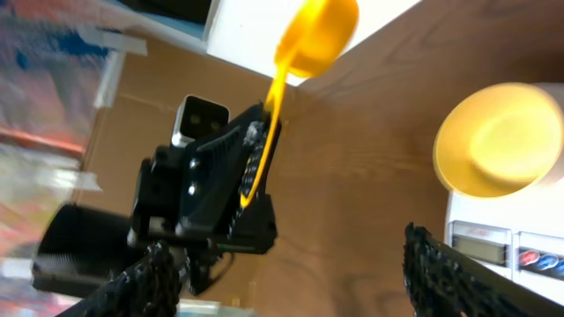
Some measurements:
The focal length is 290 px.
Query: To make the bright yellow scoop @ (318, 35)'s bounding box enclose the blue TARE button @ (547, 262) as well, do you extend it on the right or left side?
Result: Right
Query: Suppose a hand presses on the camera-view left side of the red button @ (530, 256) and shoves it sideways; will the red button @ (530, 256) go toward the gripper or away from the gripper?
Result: Away from the gripper
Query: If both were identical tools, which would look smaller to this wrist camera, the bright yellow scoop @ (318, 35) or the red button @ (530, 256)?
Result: The red button
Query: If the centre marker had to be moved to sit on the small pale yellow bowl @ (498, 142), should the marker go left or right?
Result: Right
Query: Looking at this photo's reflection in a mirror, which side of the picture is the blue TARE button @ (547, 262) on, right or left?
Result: Left
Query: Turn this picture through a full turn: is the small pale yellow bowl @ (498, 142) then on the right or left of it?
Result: Right
